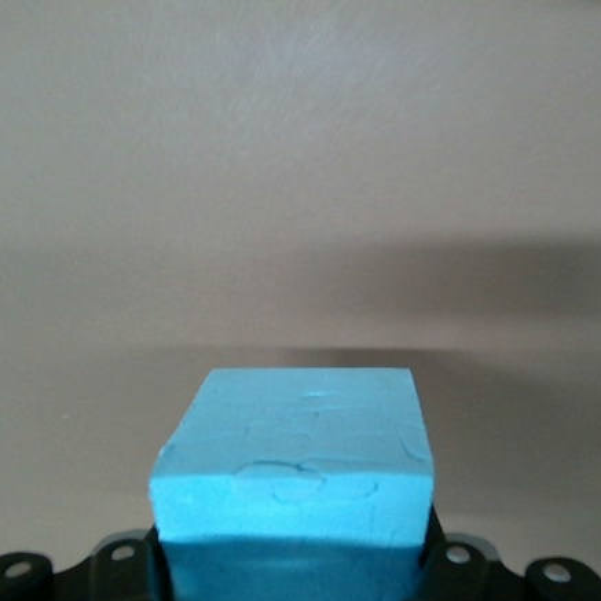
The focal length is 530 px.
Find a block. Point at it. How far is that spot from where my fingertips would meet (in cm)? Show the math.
Where the fingertips would meet: pixel (309, 503), depth ~ 16.4 cm
Block: pixel (290, 487), depth ~ 11.5 cm
Forward = object depth - fingertip depth = 11.5 - 16.4 = -4.9 cm
Right of the fingertips ~ -0.1 cm
Down from the fingertips ~ -2.1 cm
Straight-line distance = sqrt(forward**2 + right**2 + down**2) = sqrt((-4.9)**2 + (-0.1)**2 + (-2.1)**2) = 5.3 cm
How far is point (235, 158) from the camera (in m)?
0.21
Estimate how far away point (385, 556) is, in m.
0.12
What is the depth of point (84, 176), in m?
0.23
